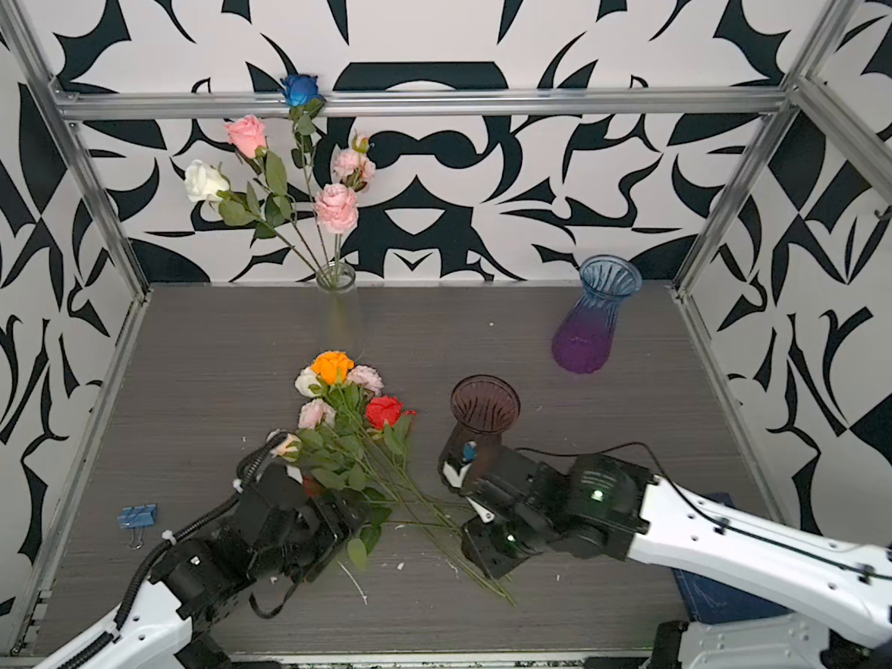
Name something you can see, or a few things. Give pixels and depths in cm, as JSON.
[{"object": "white rose flower", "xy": [204, 181], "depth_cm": 76.6}, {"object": "pink rose flower", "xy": [249, 133], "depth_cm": 84.2}, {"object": "large pink peony flower", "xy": [336, 205], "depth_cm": 88.1}, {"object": "maroon glass vase", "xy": [483, 406], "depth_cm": 83.8}, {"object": "clear glass vase", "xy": [334, 276], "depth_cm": 99.9}, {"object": "blue rose flower", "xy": [303, 92], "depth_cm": 88.4}]
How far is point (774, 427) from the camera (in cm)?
100.3
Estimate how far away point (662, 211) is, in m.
1.156
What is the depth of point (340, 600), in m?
0.838
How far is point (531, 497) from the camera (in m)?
0.539
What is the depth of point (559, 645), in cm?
79.5
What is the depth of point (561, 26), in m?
0.887
